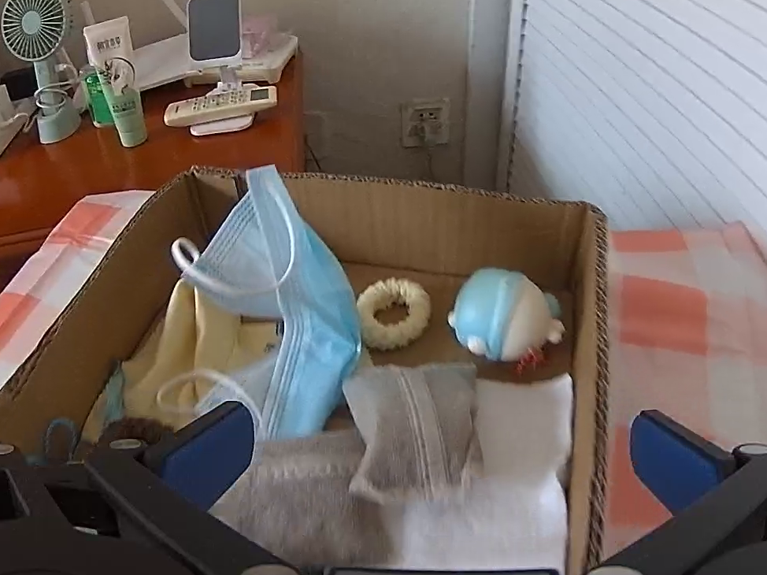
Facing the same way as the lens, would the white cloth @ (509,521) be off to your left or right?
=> right
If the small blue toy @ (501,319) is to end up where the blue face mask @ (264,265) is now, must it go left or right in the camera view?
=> left
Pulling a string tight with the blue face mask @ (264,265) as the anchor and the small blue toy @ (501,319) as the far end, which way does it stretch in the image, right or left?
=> right
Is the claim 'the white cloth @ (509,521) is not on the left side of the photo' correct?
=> yes
